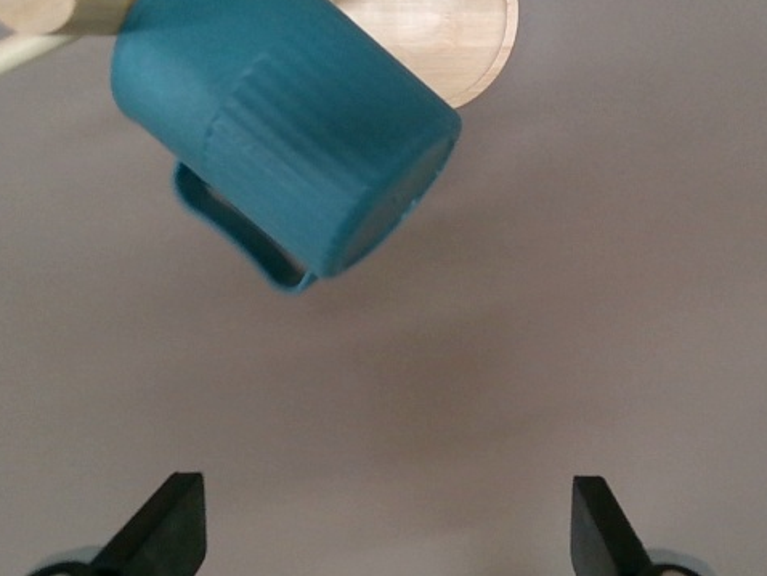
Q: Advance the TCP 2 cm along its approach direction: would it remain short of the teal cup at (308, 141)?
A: yes
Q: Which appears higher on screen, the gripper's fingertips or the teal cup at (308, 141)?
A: the teal cup at (308, 141)
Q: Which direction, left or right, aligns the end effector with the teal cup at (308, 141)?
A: left
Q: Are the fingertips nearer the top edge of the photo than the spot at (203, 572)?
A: yes
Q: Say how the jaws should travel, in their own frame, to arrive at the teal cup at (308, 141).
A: 2.7 cm left, then 9.3 cm up, then 3.3 cm forward
